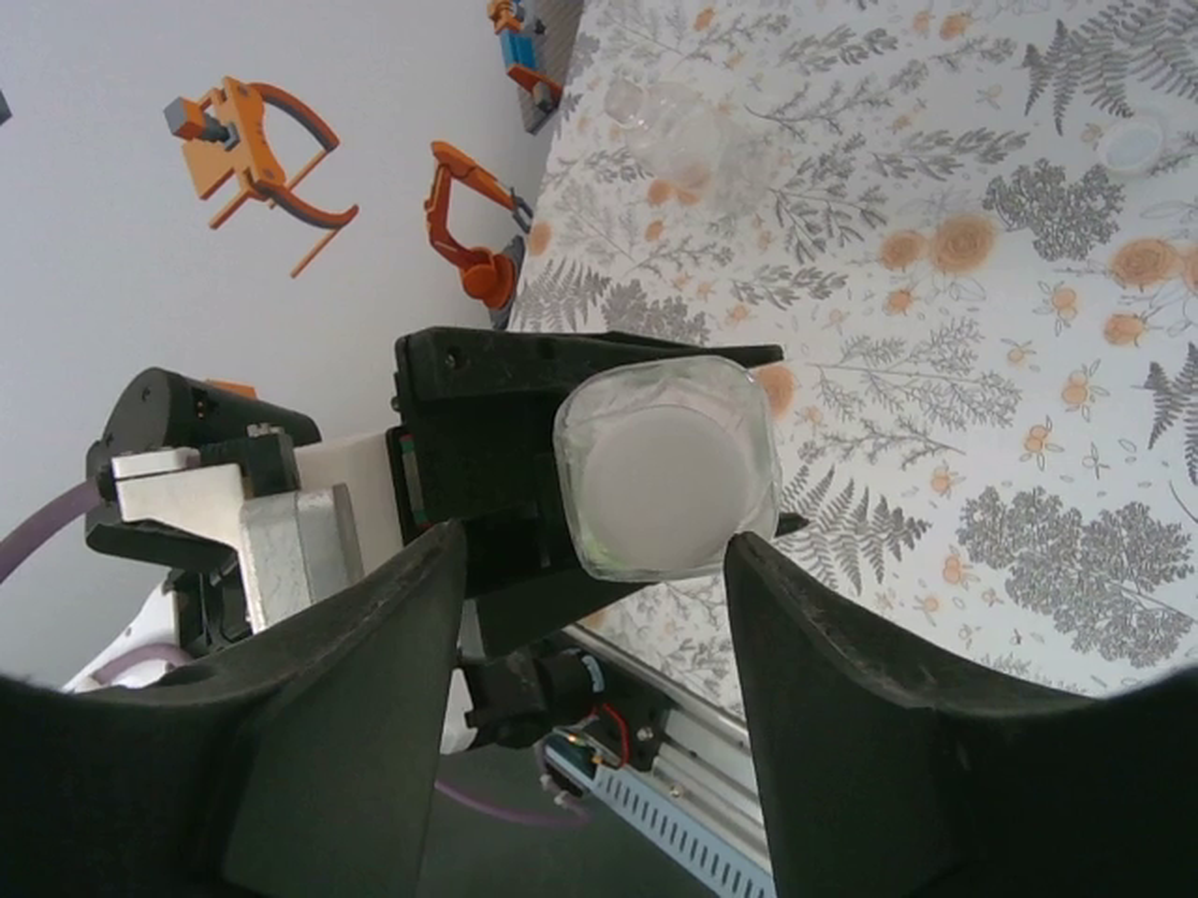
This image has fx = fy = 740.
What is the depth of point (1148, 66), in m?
0.434
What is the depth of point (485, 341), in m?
0.230
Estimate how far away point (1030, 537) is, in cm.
44.8
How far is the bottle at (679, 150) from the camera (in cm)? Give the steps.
True span ≈ 7.4 cm
Edges: (660, 176), (711, 109)
Span in pixels = √((711 - 660)² + (176 - 109)²) = 84 px
Depth = focal length × true span / span in pixels = 740 × 7.4 / 84 = 65.2 cm
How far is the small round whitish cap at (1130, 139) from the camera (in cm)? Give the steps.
True span ≈ 3.5 cm
Edges: (1130, 118), (1130, 174)
Span in pixels = 174 - 118 = 56 px
Depth = focal length × true span / span in pixels = 740 × 3.5 / 56 = 46.2 cm
